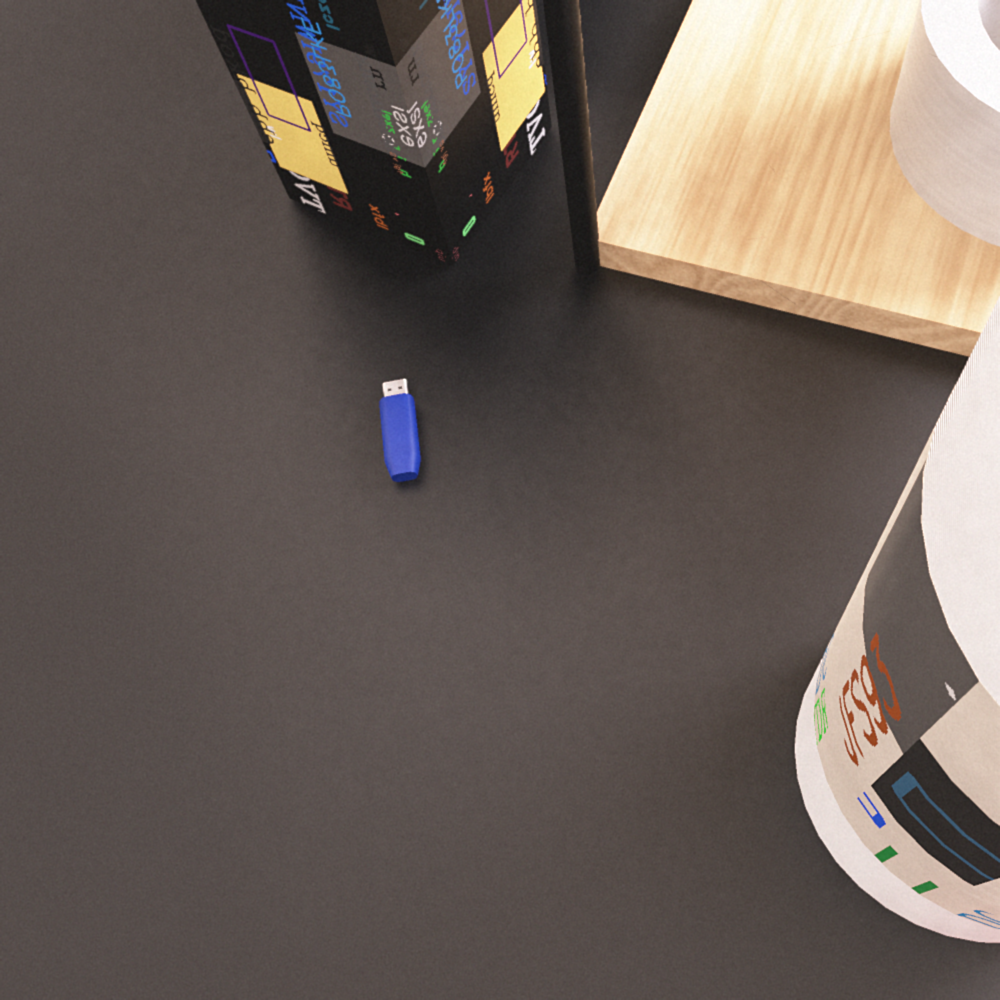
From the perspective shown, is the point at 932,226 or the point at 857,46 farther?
the point at 857,46

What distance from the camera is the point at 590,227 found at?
0.338 metres

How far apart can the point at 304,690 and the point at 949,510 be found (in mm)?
219

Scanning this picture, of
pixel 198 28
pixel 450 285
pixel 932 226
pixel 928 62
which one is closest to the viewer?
pixel 928 62

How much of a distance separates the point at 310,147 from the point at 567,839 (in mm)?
235

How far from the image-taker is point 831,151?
0.349 m

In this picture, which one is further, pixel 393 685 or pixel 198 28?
pixel 198 28

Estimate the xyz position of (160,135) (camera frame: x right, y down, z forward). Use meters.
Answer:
(-0.135, -0.145, 0.415)

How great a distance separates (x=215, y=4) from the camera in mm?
308

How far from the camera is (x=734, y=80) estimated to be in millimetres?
368

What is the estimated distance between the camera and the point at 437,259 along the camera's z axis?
1.212ft

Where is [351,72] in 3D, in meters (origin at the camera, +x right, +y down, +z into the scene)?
(-0.043, -0.123, 0.301)

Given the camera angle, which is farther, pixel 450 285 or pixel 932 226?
pixel 450 285

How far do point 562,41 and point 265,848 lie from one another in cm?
23.2

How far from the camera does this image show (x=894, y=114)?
0.342 meters

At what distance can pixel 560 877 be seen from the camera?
279 millimetres

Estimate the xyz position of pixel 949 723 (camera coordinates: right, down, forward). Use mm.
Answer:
(65, 32, 152)

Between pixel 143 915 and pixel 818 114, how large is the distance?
328 mm

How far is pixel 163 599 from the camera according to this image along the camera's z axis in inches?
12.98

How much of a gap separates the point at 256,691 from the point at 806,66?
0.281 m

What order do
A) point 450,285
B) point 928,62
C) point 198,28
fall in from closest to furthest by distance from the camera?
point 928,62, point 450,285, point 198,28

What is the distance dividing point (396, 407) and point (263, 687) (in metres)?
0.097

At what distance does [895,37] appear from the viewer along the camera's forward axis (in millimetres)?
366
